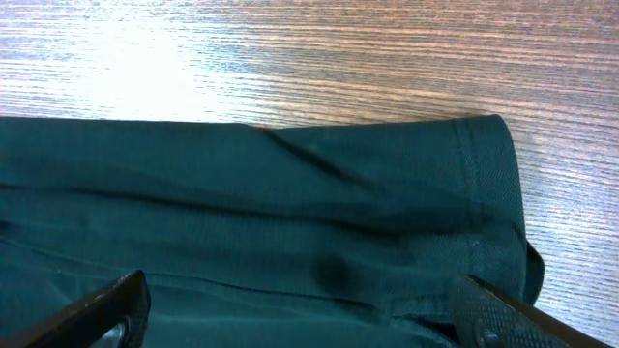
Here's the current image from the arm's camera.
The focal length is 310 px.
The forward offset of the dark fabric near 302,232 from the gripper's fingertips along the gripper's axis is 6.6cm.
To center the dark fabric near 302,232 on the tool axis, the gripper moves 0.3cm left and 2.6cm down.
